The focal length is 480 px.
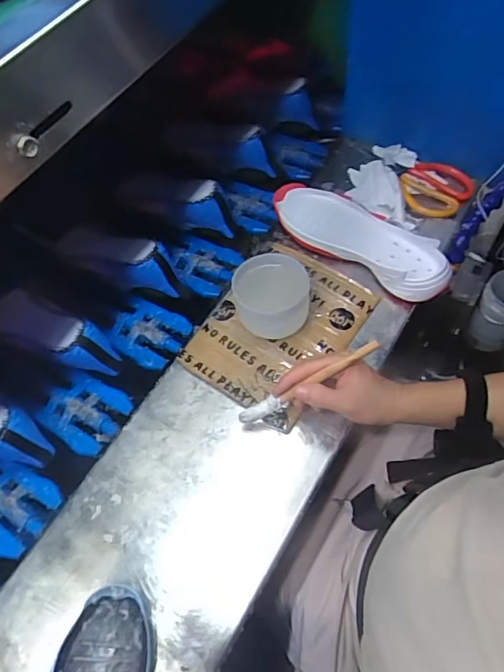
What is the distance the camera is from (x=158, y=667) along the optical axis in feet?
1.53

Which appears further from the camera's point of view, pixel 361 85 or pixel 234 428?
pixel 361 85

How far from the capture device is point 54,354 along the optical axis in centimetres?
61.8

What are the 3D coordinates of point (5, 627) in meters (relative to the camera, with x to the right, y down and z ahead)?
(-0.256, 0.302, 0.500)

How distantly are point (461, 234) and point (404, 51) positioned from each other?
0.43m

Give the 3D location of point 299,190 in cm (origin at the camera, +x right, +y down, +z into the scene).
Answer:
(7.2, -22.4, 73.9)

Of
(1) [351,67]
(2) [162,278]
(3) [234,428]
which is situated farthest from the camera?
(1) [351,67]

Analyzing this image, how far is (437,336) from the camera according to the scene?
0.83m

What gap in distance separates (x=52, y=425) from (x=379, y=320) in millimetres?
467

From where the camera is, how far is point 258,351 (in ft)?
2.06

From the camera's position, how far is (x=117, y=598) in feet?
1.59

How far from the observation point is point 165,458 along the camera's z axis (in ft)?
1.88

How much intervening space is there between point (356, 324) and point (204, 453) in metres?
0.26

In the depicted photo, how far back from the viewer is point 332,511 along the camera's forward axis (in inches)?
25.89

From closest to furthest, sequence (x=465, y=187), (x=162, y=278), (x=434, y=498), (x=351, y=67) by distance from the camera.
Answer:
(x=434, y=498) → (x=162, y=278) → (x=465, y=187) → (x=351, y=67)

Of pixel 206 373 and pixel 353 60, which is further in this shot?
pixel 353 60

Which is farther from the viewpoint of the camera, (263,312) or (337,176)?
(337,176)

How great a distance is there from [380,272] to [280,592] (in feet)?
1.43

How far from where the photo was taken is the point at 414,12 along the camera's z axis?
789mm

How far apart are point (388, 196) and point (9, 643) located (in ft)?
2.42

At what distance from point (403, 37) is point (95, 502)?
2.887 ft

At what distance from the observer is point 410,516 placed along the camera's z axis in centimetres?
44.2

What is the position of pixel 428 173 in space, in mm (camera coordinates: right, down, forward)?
(281, -259, 767)
